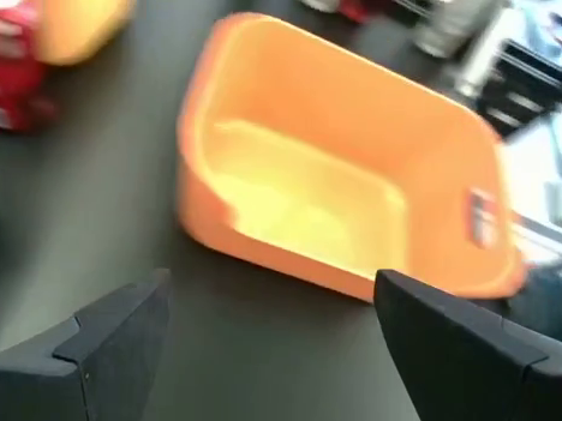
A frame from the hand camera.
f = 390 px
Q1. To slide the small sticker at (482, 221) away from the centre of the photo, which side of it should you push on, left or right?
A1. left

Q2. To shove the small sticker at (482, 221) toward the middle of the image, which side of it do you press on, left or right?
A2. right

